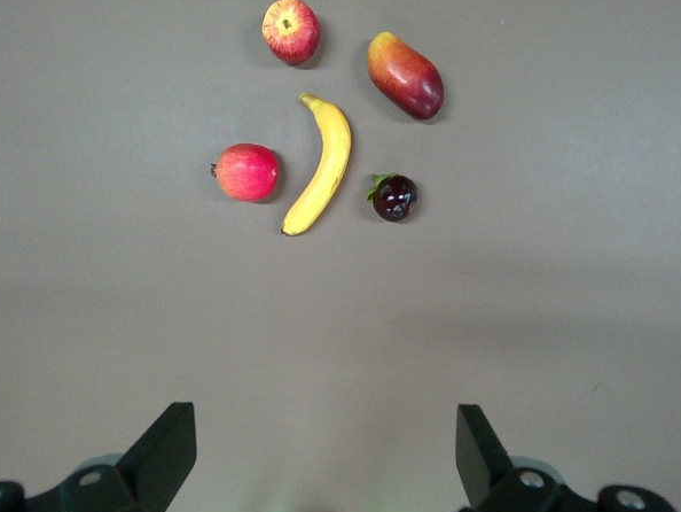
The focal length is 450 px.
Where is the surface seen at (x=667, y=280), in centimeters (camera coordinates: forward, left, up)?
(60.2, -45.7, -3.4)

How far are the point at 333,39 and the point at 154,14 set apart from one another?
0.808 feet

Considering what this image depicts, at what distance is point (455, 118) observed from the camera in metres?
0.60

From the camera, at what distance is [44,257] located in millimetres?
673

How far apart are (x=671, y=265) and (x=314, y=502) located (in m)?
0.63

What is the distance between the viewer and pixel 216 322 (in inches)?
26.26

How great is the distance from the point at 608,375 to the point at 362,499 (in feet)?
1.37

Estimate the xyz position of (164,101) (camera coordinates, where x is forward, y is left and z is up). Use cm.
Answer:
(62.4, 24.5, 21.5)

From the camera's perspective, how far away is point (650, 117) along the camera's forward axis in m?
0.57

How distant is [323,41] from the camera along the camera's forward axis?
0.60 meters

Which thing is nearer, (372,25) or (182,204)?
(372,25)

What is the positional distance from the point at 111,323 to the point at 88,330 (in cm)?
3.9

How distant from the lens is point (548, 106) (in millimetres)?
583

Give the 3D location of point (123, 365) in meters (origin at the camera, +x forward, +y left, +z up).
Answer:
(0.690, 0.335, -0.169)

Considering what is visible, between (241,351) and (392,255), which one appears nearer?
(392,255)

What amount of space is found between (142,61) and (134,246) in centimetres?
25.9

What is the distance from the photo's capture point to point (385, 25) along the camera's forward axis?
586 millimetres

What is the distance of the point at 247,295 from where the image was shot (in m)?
0.66

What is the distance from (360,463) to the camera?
2.241ft

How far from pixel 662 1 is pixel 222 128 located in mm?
597

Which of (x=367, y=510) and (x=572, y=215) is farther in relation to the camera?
(x=367, y=510)
